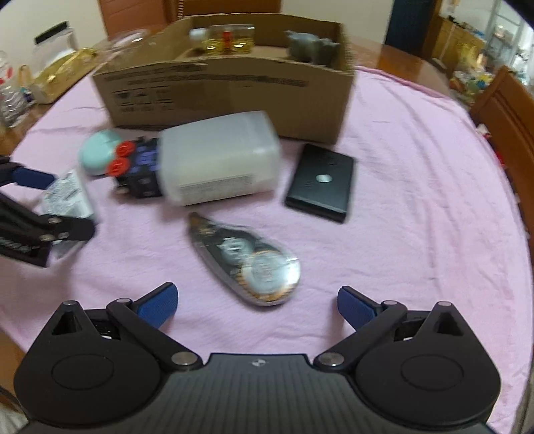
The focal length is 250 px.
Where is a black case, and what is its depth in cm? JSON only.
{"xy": [325, 199], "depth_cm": 18.1}
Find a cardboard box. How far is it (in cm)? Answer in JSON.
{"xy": [164, 85], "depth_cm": 18.3}
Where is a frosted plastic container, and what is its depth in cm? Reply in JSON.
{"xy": [229, 156], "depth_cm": 16.0}
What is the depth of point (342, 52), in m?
0.214
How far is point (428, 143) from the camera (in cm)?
22.7
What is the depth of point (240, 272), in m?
0.151
